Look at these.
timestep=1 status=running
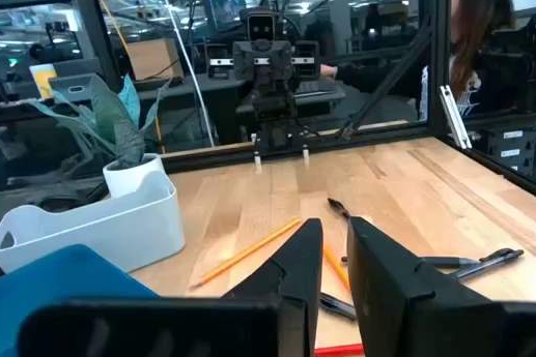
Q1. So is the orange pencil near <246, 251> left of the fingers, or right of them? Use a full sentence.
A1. To line up with the orange pencil near <246, 251>, the gripper must shift left.

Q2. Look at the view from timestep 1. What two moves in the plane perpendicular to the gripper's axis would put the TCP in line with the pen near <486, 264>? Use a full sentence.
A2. The end effector points straight at the pen near <486, 264> after shifting 174 mm to the right and 146 mm down.

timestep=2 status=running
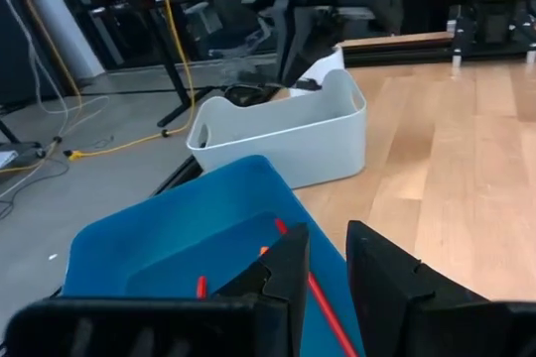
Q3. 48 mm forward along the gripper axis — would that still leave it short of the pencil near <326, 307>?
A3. yes

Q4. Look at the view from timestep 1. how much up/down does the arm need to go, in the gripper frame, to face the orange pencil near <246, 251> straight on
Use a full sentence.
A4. The up/down offset of the orange pencil near <246, 251> from the tool axis, in the end effector's frame, is 181 mm down.

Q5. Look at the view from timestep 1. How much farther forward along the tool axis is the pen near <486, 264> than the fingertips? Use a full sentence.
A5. Only counting the approach direction, the pen near <486, 264> is forward of the fingertip plane by 191 mm.

